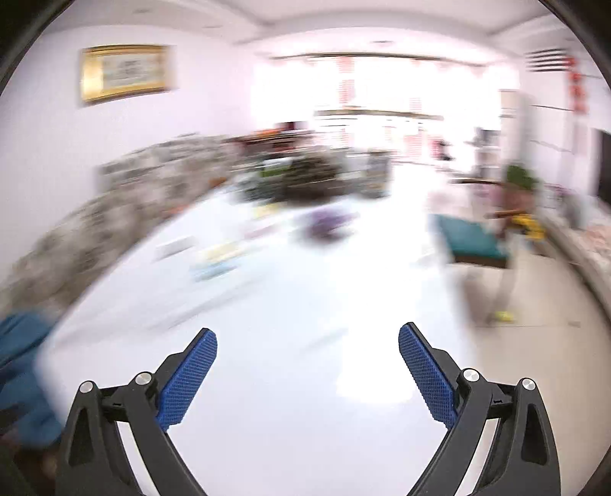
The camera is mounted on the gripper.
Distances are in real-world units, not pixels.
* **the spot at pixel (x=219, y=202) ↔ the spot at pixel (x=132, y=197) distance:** 106.1 centimetres
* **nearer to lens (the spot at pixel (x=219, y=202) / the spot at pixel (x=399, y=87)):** the spot at pixel (x=219, y=202)
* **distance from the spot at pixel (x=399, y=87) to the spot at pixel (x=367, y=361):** 447.6 centimetres
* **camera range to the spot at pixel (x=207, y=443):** 17.6 centimetres
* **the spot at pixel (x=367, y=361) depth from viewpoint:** 25.2 centimetres
